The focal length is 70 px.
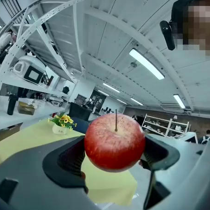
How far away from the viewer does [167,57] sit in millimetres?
1109

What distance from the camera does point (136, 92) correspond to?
4005mm

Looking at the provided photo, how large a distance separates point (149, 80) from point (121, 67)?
1279mm

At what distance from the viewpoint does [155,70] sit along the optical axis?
54.11 inches

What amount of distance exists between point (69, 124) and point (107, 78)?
3952 mm

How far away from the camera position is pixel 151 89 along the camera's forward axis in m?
2.889

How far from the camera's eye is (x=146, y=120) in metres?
4.545

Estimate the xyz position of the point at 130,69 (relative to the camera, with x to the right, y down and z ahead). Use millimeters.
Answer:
(962, -1380, 2414)

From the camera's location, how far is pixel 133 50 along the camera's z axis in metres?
1.212

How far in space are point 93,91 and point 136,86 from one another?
385.4cm

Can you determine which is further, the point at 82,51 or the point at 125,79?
the point at 125,79

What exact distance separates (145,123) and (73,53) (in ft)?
17.953

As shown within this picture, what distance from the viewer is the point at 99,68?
10.937 feet

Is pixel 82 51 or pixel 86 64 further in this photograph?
pixel 86 64

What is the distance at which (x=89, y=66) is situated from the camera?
11.783ft

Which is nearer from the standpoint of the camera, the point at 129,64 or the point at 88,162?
the point at 88,162

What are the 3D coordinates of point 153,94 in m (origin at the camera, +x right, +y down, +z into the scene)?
(2.635, -0.554, 3.240)

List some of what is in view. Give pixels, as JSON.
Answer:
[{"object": "red apple", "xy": [115, 142]}]
